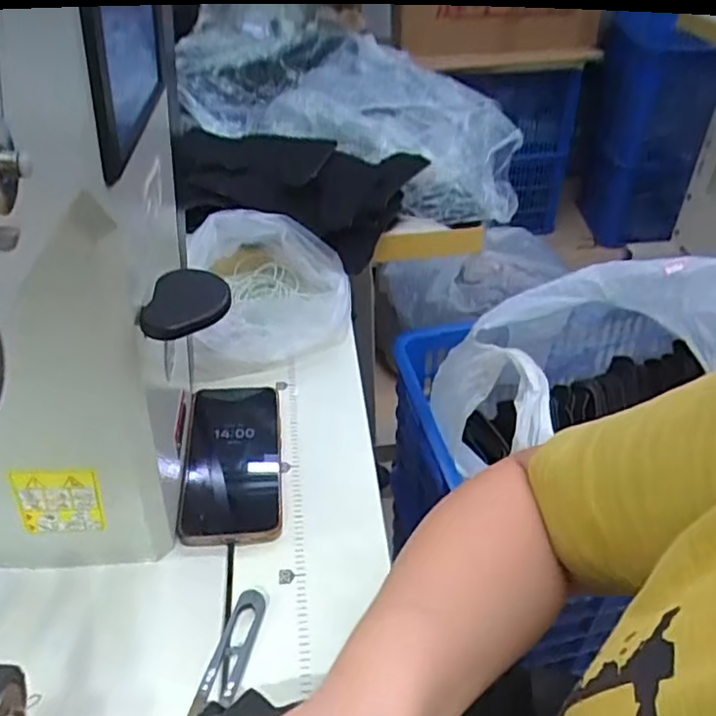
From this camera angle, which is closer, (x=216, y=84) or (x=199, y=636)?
(x=199, y=636)

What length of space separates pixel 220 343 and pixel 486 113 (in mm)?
421

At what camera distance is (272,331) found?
601 mm

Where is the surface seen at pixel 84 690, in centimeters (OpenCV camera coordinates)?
(-16.4, 19.9, 37.9)

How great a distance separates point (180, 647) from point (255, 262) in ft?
1.35

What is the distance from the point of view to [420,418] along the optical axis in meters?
0.82

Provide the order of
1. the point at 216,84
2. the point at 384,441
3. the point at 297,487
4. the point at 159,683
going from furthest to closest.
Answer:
the point at 384,441 > the point at 216,84 > the point at 297,487 > the point at 159,683

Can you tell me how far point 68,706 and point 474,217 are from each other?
1.978ft

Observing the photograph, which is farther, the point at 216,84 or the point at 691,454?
the point at 216,84

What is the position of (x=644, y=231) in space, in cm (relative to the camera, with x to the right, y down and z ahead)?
(104.3, -46.2, 230.8)

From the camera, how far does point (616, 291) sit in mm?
927

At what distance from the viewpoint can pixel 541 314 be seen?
0.88 meters

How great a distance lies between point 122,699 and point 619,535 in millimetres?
302

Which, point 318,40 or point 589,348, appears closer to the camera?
point 318,40

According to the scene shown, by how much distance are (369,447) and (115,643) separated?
0.767 ft

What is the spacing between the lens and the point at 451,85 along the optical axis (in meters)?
0.75

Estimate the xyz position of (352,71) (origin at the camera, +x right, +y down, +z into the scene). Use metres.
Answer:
(-0.007, -0.354, 0.784)

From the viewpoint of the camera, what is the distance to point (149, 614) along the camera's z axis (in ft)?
1.39

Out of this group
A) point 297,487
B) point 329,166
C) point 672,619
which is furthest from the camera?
point 329,166

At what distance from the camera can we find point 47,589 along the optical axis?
0.42m

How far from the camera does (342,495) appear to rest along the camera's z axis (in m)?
0.50

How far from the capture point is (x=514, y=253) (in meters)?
1.61

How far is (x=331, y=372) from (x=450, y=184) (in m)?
0.29
